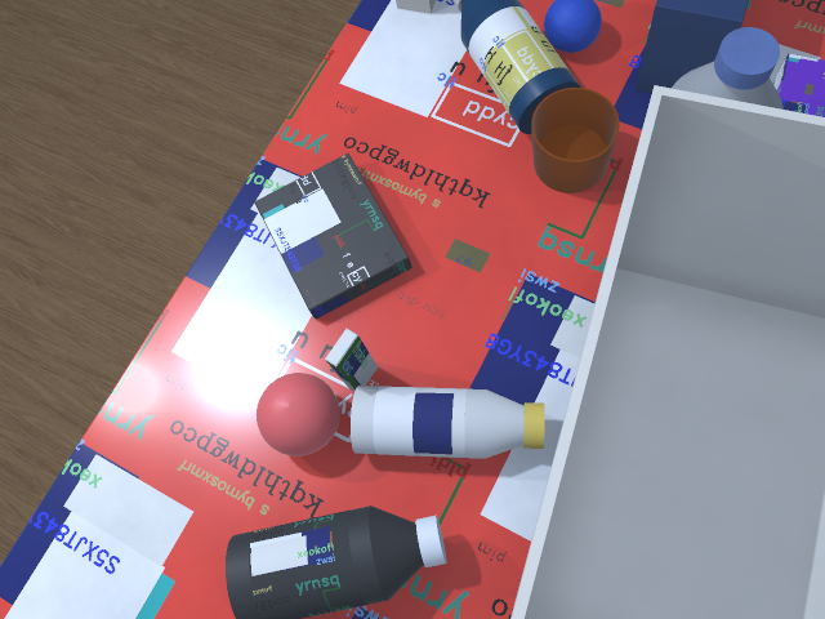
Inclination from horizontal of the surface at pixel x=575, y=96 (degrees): 87 deg
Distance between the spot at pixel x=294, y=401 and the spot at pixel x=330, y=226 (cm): 14.7 centimetres
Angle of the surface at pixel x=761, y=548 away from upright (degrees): 90 deg
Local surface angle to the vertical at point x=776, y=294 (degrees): 0 deg
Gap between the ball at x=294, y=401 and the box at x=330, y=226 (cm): 5.0 centimetres
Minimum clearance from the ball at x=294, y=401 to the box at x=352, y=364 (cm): 0.9 centimetres
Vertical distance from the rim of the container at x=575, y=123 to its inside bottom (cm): 4.4 centimetres
